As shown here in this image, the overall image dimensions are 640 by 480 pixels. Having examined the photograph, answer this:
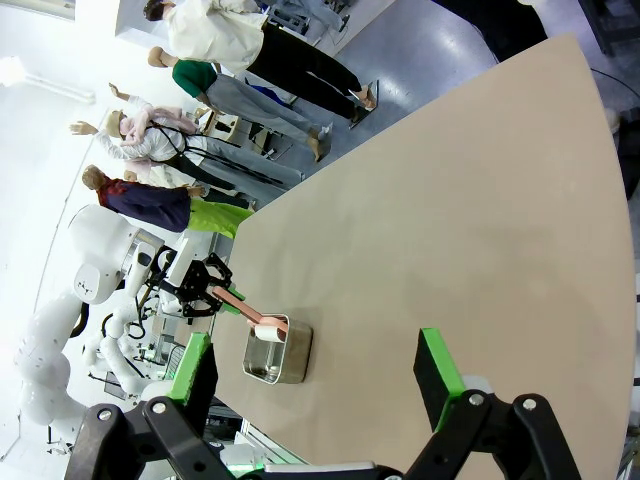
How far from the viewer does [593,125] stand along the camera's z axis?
0.292 metres

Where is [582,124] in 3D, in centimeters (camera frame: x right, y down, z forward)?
(28.3, -13.2, 30.5)

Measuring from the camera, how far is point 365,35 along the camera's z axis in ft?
9.777

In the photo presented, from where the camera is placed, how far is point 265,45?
1.811 metres

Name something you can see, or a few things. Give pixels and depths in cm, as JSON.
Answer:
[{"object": "table", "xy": [450, 220], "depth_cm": 44.6}]

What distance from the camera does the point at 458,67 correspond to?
5.756 feet

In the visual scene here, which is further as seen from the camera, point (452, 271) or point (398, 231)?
point (398, 231)

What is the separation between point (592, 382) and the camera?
23.2cm

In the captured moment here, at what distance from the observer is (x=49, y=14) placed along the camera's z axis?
2357mm

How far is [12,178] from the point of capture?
8.766ft

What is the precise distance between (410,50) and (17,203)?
382.0 cm

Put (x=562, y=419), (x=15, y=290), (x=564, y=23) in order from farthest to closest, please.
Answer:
(x=15, y=290) > (x=564, y=23) > (x=562, y=419)

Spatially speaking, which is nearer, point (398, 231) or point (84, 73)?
point (398, 231)

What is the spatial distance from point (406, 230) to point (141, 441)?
46.9 centimetres

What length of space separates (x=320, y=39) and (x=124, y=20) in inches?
84.42

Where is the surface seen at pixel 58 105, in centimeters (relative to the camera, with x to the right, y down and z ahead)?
(-284.4, -152.5, 297.5)

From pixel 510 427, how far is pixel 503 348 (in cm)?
27.5

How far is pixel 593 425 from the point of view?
21.5cm
